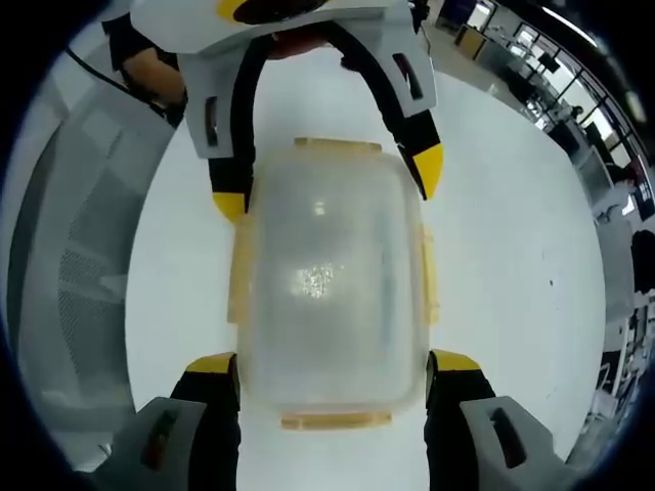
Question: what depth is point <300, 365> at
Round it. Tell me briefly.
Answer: The camera sees point <300, 365> at a depth of 14cm.

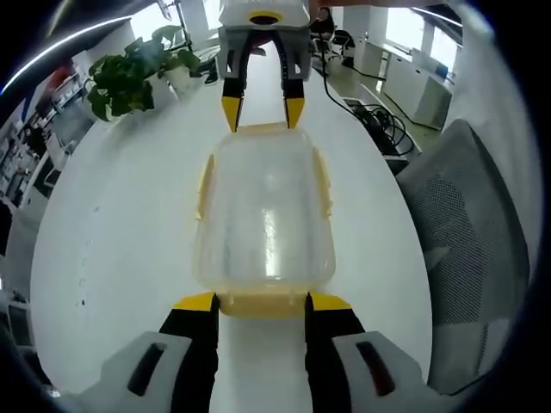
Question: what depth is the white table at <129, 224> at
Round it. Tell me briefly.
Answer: The camera sees the white table at <129, 224> at a depth of 25cm.

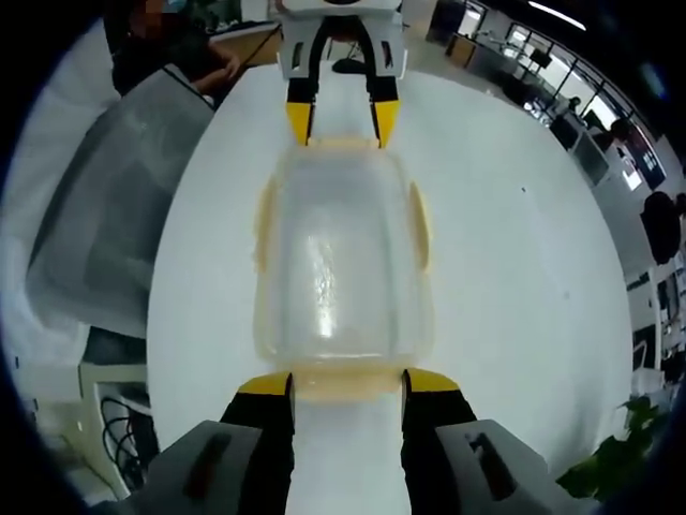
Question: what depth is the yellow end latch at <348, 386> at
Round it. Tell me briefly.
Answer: The camera sees the yellow end latch at <348, 386> at a depth of 11cm.

